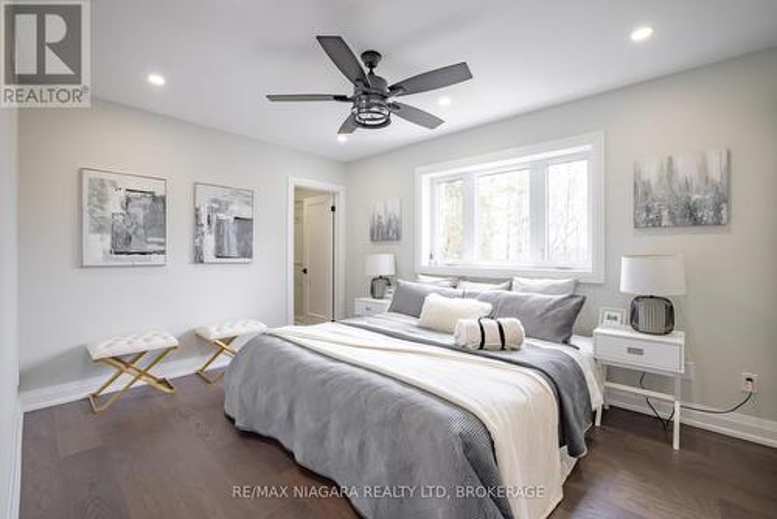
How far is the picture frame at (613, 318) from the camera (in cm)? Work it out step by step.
Edge pixels: (598, 317), (626, 319)
Real size ≈ 22.1 cm
Size in the image = √((626 - 598)² + (319 - 317)²) = 28 px
Focal length ≈ 350 px
Depth = focal length · real size / size in the image = 350 · 22.1 / 28 = 276.3 cm
